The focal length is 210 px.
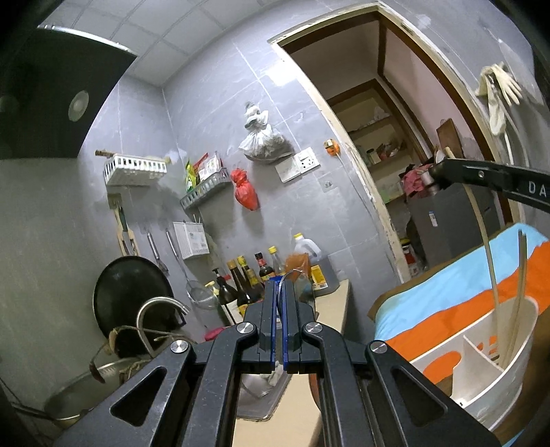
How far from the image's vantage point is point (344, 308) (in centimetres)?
56.7

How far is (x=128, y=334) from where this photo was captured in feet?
1.384

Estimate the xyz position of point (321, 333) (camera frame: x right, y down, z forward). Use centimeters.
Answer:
(1.8, 4.1, 7.7)

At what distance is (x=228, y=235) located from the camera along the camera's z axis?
991 mm

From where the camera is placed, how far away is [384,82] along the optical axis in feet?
5.001

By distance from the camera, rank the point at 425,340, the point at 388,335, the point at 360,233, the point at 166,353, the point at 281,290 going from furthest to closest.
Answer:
the point at 360,233 > the point at 388,335 > the point at 425,340 > the point at 281,290 > the point at 166,353

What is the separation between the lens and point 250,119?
78.4 centimetres

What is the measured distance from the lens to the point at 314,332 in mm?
78

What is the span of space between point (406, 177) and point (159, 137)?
6.269 feet

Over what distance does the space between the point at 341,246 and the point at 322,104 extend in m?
0.607

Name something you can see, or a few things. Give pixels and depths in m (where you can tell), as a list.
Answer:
- beige counter [309,405]: 0.250 m
- metal spoon [303,287]
- metal pot [79,388]
- white divided utensil holder [481,384]
- curved faucet [141,318]: 0.415 m

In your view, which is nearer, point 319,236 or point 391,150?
point 319,236

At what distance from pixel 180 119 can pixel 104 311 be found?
3.604ft

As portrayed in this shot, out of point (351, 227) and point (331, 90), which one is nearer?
point (351, 227)

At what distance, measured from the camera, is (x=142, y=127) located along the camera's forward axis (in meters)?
0.847

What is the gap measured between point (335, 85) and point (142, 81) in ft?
6.049

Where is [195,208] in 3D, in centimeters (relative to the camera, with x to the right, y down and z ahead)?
(-41.0, -12.0, 100.8)

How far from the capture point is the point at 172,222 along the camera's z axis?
2.779 ft
